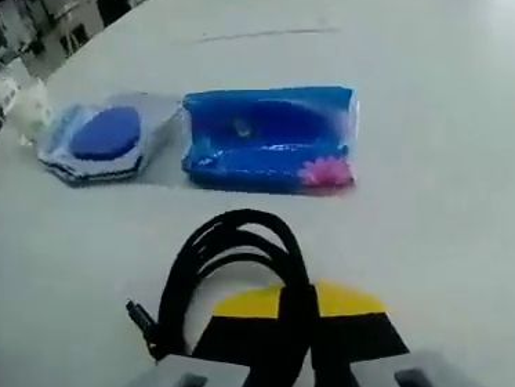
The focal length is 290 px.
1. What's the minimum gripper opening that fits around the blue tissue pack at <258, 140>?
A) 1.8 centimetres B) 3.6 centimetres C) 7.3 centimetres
C) 7.3 centimetres
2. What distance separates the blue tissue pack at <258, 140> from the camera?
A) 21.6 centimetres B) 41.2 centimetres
A) 21.6 centimetres
